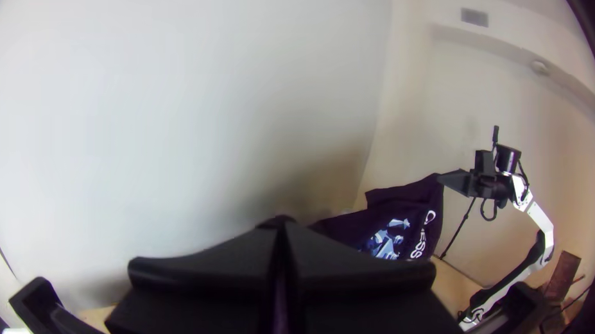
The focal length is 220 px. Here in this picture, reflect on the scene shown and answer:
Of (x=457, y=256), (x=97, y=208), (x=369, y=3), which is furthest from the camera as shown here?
(x=457, y=256)

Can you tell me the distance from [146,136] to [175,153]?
0.10 m

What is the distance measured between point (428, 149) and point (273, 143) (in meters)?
1.58

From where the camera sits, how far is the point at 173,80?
19.13 inches

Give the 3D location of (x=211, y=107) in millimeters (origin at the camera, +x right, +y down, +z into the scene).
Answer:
(-244, -173, 585)

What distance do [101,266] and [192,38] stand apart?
0.79m

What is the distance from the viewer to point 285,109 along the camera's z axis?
760 mm

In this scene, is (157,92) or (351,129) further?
(351,129)

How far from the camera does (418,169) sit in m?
1.82

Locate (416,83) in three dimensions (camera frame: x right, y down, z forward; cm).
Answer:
(89.0, -61.9, 139.0)

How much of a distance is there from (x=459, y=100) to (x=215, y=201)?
1.95 meters

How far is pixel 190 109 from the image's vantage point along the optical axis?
54.5 cm

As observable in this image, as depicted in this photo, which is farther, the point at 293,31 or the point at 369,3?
the point at 369,3

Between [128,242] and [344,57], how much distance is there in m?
1.08

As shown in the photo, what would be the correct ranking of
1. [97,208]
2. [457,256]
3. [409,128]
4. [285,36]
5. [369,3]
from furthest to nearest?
1. [409,128]
2. [457,256]
3. [369,3]
4. [285,36]
5. [97,208]

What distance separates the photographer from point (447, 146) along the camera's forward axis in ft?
5.25

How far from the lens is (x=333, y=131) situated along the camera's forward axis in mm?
969

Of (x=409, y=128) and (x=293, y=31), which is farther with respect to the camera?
(x=409, y=128)

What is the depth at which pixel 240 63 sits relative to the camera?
59.0 centimetres

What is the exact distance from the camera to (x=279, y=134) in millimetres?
782

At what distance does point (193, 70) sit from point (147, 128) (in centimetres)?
20.1

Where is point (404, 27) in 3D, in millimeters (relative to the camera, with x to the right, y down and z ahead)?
(700, -884, 1081)

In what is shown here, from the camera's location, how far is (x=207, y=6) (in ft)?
1.50
